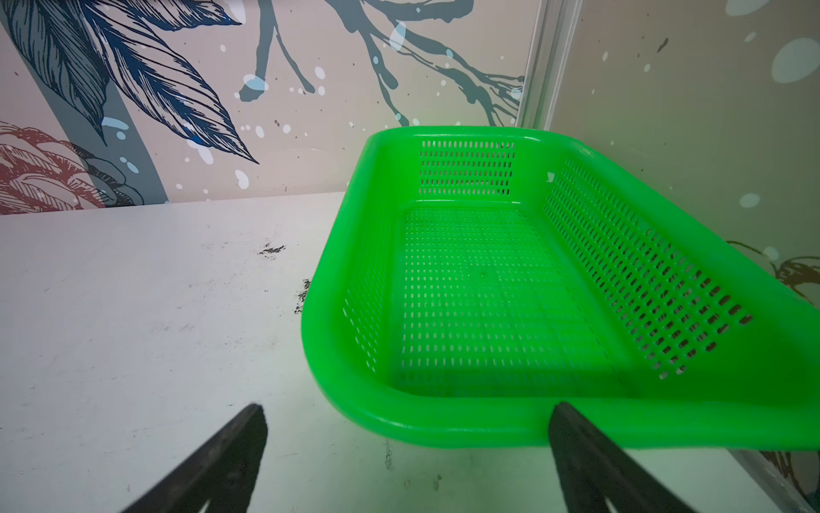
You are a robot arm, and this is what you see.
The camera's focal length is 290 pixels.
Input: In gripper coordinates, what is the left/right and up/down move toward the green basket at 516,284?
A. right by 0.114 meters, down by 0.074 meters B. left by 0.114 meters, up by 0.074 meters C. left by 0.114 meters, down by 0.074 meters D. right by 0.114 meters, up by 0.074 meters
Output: A. right by 0.114 meters, down by 0.074 meters
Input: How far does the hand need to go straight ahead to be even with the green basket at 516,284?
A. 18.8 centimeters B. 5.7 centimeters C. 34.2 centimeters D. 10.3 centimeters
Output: A. 18.8 centimeters
